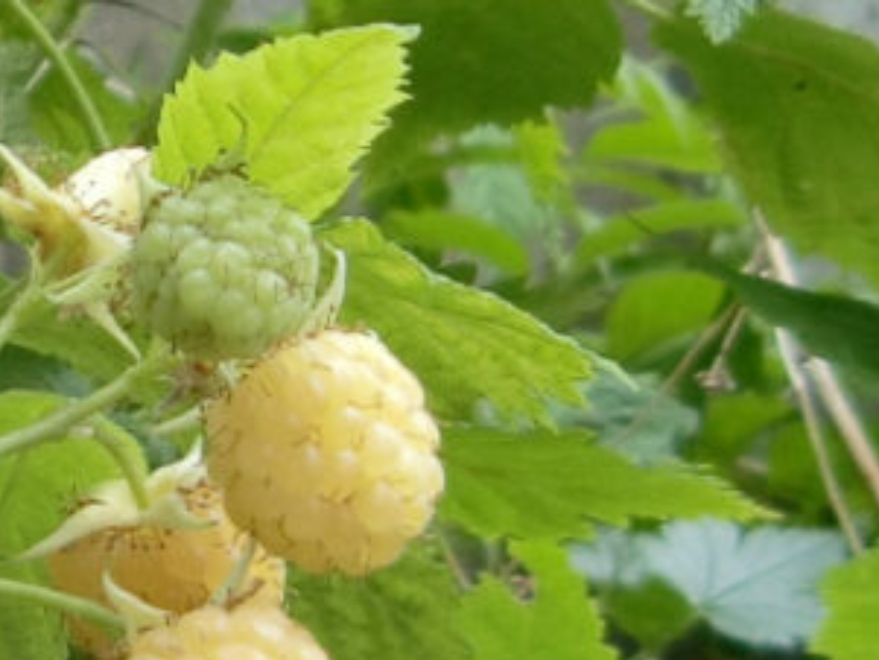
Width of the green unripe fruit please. approximately 0.5in
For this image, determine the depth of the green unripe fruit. approximately 8.3in
